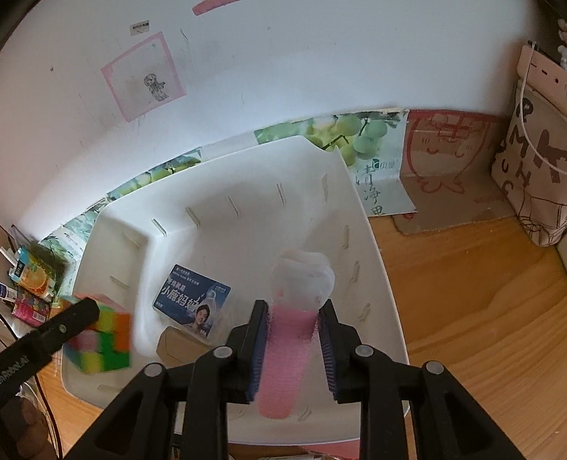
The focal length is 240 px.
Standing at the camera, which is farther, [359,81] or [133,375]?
[133,375]

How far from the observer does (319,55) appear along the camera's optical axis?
0.16 meters

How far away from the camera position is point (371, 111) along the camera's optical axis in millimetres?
199

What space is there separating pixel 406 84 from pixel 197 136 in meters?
0.21

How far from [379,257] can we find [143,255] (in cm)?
32.1

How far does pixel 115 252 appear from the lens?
10.56 inches

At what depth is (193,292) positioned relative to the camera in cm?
20.8

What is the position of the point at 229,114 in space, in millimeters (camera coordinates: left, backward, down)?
(52, -201, -111)

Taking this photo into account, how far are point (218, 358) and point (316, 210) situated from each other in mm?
223

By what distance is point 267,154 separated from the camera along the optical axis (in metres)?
0.23

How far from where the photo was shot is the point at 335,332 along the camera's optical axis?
0.273 feet

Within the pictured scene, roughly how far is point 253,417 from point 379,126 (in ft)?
0.99

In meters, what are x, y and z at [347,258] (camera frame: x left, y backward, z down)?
(-0.063, -0.225, 0.027)

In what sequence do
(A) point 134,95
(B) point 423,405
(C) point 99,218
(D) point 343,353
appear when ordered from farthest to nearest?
(C) point 99,218, (A) point 134,95, (D) point 343,353, (B) point 423,405

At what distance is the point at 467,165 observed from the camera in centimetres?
24.8

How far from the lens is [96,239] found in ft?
0.79

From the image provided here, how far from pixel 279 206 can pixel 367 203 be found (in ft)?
0.34

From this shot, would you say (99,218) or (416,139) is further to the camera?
(99,218)

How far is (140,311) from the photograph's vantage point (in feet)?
0.83

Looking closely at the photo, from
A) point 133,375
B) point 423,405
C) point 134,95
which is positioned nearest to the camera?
point 423,405

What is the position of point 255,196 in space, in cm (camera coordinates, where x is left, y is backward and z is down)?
(3.4, -27.6, -4.0)

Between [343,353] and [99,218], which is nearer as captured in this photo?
[343,353]

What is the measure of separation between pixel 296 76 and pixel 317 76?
19 mm
